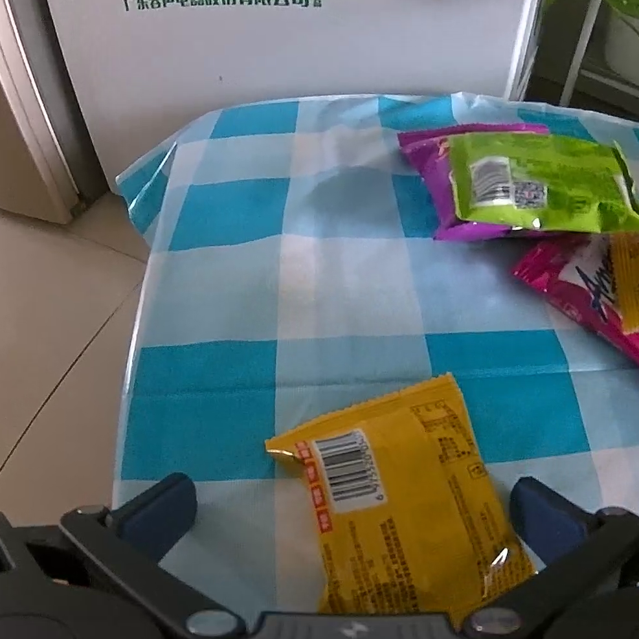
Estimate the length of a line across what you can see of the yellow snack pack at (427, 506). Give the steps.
Real size ≈ 5.4 cm
Opposite edges: (318, 543), (493, 484)
Apparent size = √((493 − 318)² + (543 − 484)²) = 185 px
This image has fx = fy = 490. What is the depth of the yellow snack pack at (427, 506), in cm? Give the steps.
Distance = focal length × real size ÷ apparent size = 490 × 5.4 ÷ 185 = 14.3 cm
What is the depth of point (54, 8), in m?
0.352
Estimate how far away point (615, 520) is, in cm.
8.6
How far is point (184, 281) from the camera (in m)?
0.197
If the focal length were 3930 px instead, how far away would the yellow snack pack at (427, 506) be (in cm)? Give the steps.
Distance = focal length × real size ÷ apparent size = 3930 × 5.4 ÷ 185 = 114.7 cm
